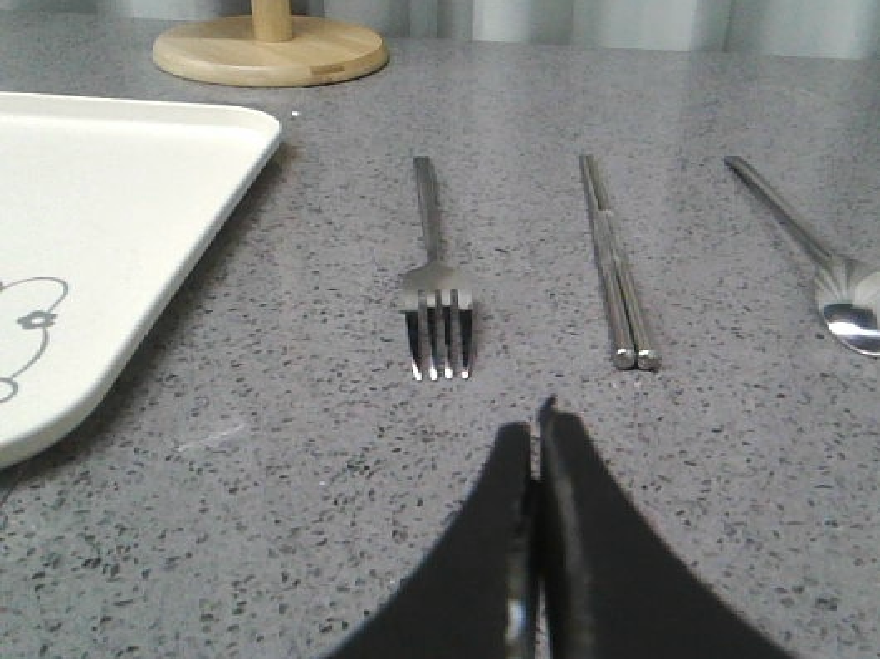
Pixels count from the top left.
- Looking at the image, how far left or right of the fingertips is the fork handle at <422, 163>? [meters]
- left by 0.057 m
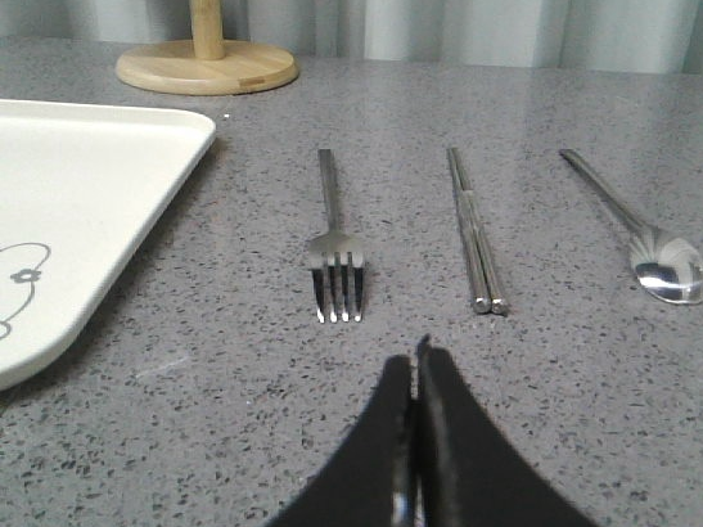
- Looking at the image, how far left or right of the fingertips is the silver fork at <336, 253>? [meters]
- left by 0.037 m
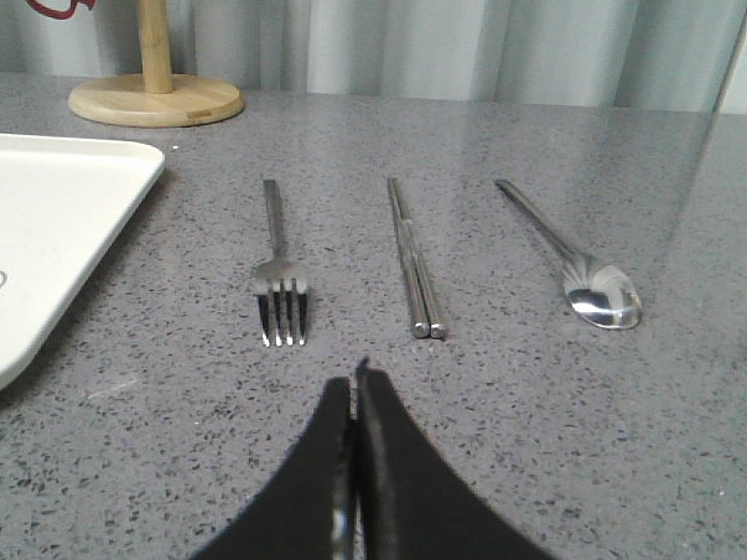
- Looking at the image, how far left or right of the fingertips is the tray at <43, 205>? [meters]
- left by 0.179 m
